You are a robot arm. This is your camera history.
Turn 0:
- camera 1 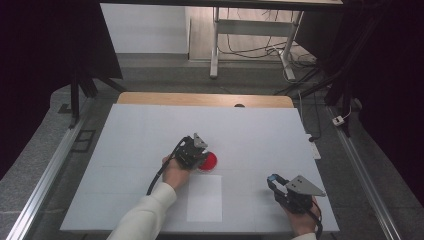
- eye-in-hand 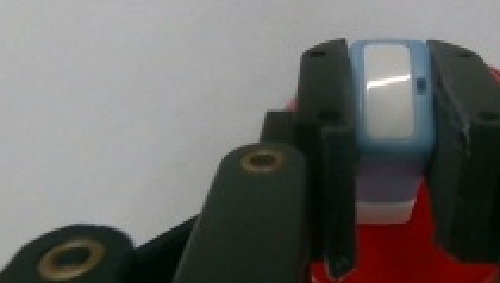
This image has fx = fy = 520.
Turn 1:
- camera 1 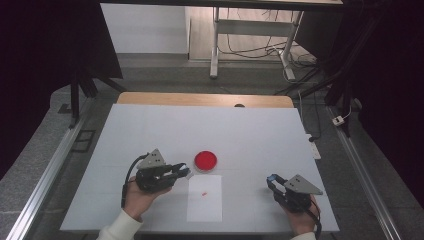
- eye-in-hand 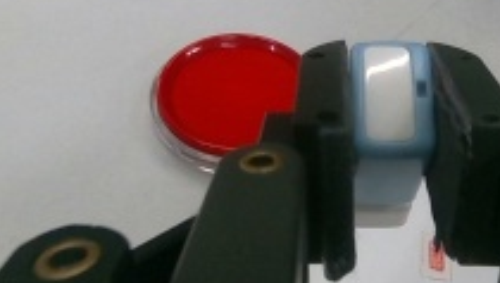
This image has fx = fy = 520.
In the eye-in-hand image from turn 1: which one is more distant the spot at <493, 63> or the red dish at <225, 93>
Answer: the spot at <493, 63>
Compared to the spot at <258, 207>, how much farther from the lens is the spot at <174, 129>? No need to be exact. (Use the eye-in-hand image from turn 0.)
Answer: 0.10 metres
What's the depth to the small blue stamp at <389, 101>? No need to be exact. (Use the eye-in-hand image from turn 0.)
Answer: 0.10 metres
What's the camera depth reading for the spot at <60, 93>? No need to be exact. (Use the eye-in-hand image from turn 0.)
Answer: 0.18 metres
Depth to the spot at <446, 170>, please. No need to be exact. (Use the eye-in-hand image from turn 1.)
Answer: 0.09 metres
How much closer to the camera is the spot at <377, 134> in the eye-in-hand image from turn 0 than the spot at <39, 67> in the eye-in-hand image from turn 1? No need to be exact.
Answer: 0.17 metres
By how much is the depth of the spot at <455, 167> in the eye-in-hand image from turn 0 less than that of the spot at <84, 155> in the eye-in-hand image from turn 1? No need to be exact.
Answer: 0.16 metres
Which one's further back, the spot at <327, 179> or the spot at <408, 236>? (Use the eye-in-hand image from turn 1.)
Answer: the spot at <408, 236>
